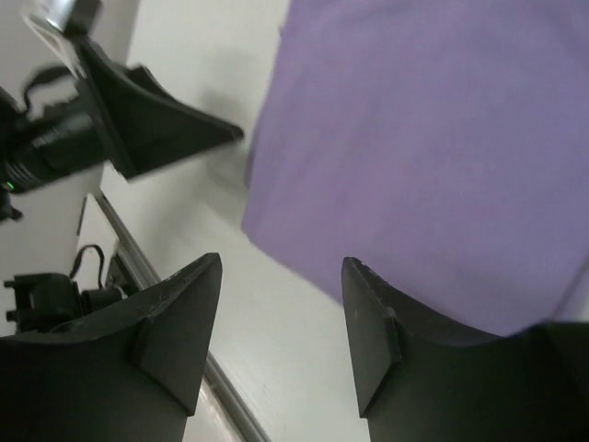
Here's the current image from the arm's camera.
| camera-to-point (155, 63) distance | 53.5 centimetres |
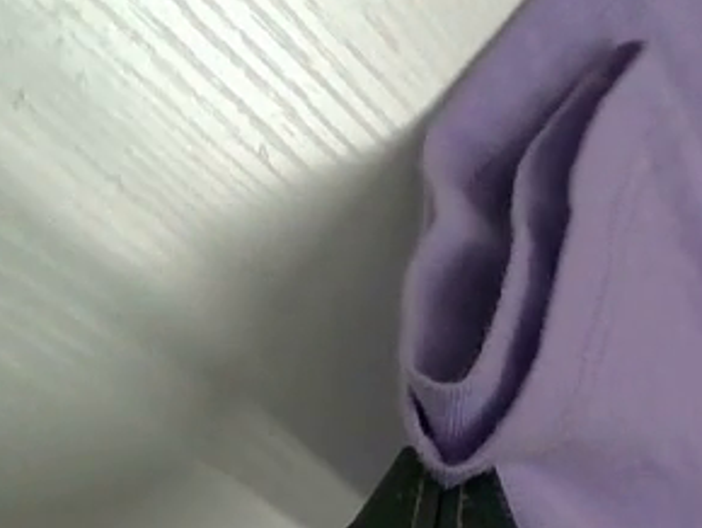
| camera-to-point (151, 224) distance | 16.8 centimetres |
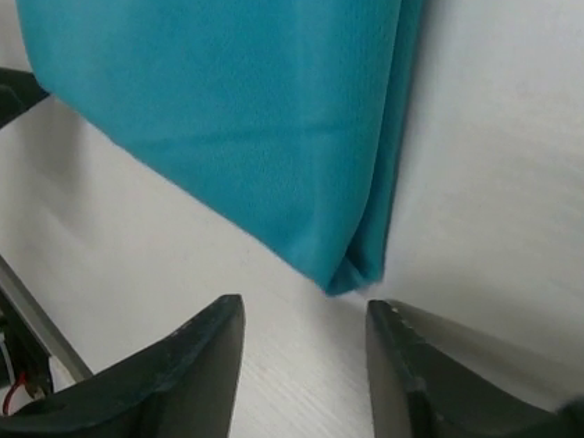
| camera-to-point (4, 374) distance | 51.3 centimetres |
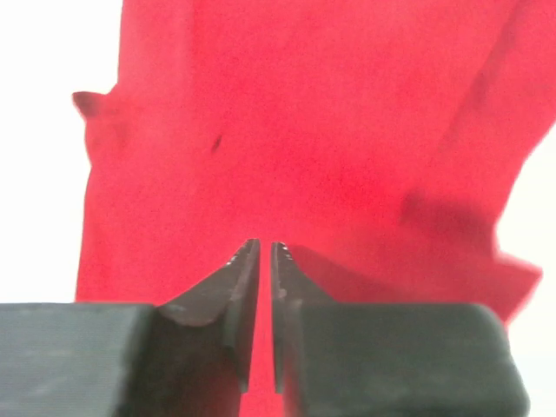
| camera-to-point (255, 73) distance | 19.2 centimetres |
